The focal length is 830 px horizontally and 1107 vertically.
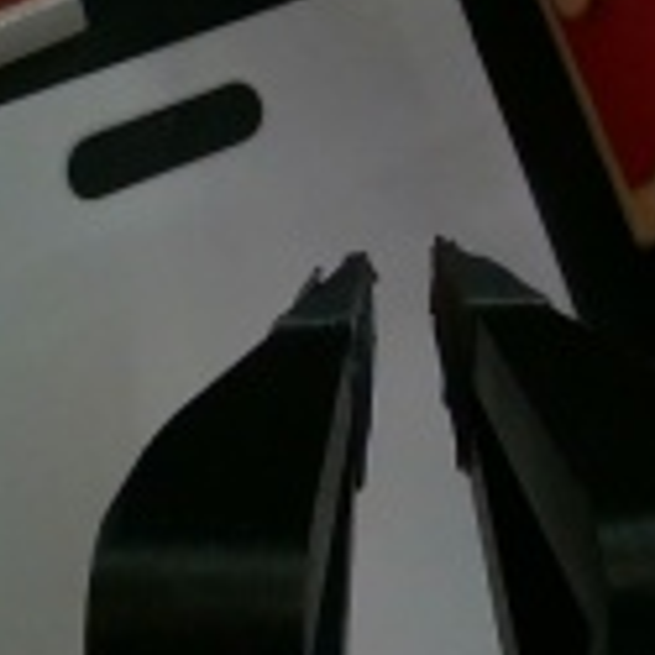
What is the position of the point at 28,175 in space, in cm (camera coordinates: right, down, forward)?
(-12.0, -4.6, 33.3)

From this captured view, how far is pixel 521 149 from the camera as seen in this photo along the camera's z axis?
350mm

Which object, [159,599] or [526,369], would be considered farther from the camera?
[526,369]

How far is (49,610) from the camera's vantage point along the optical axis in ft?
0.957

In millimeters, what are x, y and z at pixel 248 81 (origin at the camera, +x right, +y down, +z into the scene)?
(-34, -80, 350)

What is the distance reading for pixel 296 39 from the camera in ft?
1.171

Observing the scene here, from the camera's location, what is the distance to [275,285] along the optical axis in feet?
1.070

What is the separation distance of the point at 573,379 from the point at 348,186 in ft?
0.823

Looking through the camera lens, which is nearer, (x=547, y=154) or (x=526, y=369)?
(x=526, y=369)

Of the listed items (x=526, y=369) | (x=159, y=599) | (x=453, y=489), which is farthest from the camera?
(x=453, y=489)

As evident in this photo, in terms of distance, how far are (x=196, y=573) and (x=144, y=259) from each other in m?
0.261

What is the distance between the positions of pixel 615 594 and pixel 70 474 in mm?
259

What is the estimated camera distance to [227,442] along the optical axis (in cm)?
8.9

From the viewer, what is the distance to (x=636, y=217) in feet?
1.127

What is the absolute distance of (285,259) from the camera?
1.080ft

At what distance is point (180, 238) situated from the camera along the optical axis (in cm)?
33.0

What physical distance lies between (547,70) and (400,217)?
0.300 feet

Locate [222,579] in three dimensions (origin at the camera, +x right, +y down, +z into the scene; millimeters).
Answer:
(-9, 16, 75)

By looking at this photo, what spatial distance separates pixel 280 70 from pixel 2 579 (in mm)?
182

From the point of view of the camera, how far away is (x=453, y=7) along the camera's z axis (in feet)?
1.203

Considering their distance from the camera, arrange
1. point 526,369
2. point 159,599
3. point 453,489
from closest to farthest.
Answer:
point 159,599 → point 526,369 → point 453,489

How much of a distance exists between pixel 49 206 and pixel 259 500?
27.5 cm

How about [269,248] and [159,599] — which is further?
[269,248]
